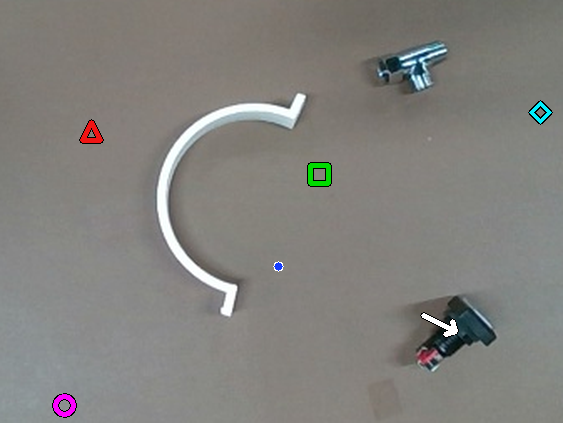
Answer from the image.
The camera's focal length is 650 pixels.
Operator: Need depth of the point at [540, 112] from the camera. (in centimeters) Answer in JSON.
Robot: {"answer_cm": 58.0}
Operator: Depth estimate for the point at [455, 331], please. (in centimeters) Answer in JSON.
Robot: {"answer_cm": 52.4}
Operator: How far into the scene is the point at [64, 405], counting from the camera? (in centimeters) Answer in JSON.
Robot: {"answer_cm": 52.8}
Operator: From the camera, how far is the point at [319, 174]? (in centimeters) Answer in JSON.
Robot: {"answer_cm": 56.1}
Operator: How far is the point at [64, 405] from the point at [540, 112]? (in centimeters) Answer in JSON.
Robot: {"answer_cm": 47.9}
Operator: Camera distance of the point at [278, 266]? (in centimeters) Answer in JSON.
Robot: {"answer_cm": 55.1}
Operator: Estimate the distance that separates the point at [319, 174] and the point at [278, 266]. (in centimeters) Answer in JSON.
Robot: {"answer_cm": 8.7}
